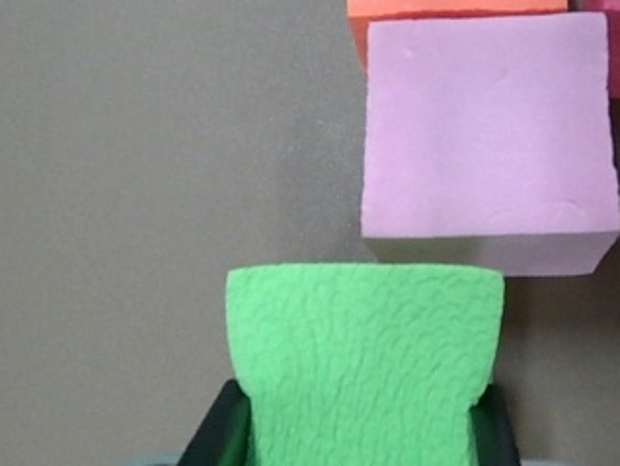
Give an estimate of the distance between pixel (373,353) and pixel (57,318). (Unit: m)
approx. 0.144m
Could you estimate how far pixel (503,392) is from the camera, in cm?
approx. 22.6cm
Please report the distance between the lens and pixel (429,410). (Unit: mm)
approx. 151mm
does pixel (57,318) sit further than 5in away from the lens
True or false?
true
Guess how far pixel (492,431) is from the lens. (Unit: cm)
approx. 13.8cm
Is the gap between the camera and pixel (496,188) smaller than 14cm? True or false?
false
